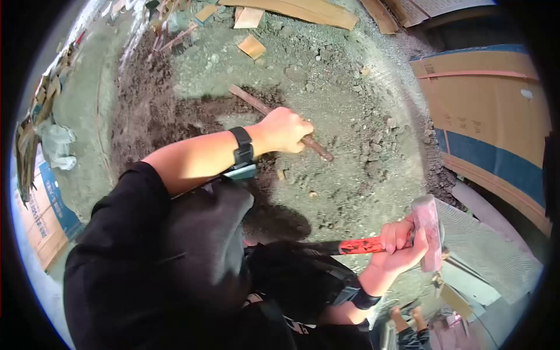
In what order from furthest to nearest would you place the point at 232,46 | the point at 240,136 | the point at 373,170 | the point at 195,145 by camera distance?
the point at 373,170 → the point at 232,46 → the point at 240,136 → the point at 195,145

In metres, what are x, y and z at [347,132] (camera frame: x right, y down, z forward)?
(0.185, -0.132, 0.489)

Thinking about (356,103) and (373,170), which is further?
(373,170)

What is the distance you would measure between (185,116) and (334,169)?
0.475m

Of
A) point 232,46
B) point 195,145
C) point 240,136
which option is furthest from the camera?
point 232,46

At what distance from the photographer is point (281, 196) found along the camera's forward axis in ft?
1.867

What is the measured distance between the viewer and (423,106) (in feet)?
1.408

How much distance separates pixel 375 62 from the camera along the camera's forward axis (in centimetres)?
40.2

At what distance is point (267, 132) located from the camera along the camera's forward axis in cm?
29.9

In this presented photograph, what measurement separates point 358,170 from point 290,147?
32.0cm

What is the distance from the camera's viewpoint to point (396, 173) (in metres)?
0.535

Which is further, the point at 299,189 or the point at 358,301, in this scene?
the point at 299,189

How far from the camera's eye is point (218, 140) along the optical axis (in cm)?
24.7

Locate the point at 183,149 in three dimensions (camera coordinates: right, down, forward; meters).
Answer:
(-0.135, -0.038, 0.210)

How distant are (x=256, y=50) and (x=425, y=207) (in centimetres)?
51.8

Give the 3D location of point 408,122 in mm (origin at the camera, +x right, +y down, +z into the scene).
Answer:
(413, -183, 467)

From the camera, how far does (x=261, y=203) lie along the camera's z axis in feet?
1.939

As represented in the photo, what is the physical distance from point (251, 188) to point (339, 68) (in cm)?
44.1

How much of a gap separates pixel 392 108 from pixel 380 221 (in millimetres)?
432

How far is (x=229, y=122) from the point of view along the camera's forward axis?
0.472 metres

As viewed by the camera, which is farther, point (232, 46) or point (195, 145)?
point (232, 46)

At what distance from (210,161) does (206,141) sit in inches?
1.23

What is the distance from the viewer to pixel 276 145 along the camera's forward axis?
31.1 centimetres
